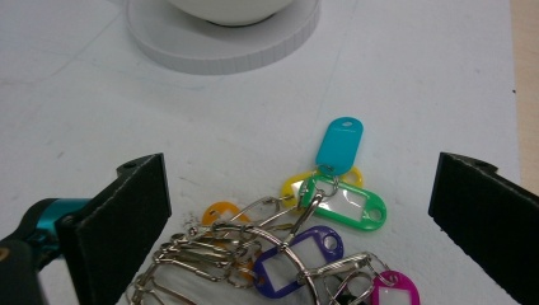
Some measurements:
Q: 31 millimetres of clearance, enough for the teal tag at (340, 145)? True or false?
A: true
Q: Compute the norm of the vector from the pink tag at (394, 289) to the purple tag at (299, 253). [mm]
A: 46 millimetres
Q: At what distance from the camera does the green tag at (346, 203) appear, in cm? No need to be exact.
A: 15 centimetres
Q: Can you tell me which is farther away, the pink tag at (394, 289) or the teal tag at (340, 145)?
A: the teal tag
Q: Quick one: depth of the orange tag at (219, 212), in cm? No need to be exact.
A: 15 centimetres
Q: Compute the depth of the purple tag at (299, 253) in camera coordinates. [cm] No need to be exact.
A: 13 centimetres
